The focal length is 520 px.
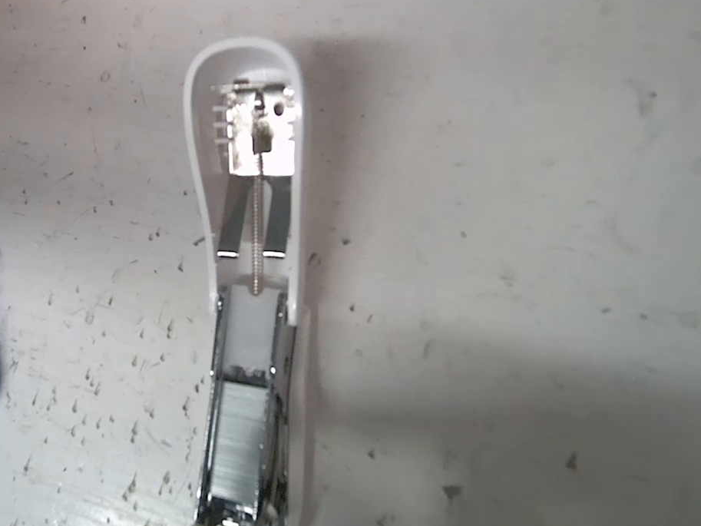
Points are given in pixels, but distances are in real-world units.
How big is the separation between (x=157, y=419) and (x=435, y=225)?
0.089 m

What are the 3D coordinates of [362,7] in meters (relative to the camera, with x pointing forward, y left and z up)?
(0.149, -0.002, 0.067)

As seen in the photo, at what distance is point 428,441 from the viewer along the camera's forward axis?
0.128m

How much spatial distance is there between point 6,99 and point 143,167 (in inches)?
2.61

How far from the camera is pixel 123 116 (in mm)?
155

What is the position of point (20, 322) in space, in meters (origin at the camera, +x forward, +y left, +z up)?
(0.149, 0.107, -0.018)

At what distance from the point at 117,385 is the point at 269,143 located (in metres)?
0.080

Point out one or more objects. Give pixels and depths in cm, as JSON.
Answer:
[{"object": "white stapler", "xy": [248, 331], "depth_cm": 12.2}]

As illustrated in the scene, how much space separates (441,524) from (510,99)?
0.096m

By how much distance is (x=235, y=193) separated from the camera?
4.72 inches

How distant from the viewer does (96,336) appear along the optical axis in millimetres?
144

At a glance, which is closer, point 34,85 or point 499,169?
point 499,169

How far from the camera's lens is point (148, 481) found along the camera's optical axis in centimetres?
13.5

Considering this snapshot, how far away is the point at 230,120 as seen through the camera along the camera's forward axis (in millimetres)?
114

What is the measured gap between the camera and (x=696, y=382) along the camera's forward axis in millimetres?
123

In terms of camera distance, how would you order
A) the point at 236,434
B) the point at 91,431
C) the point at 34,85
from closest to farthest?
the point at 236,434, the point at 91,431, the point at 34,85

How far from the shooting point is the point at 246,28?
154 mm

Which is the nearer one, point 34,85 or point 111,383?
point 111,383
